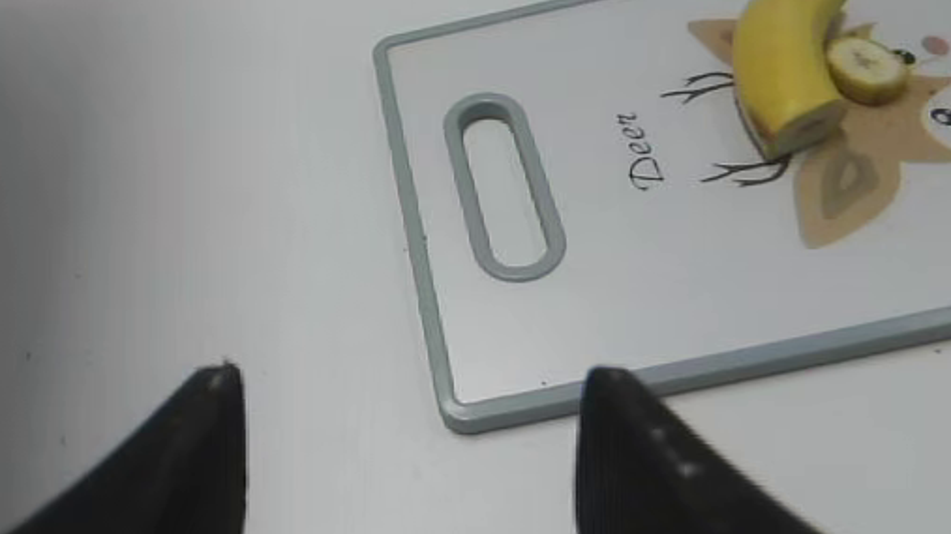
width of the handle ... 3.9 centimetres.
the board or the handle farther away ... The handle.
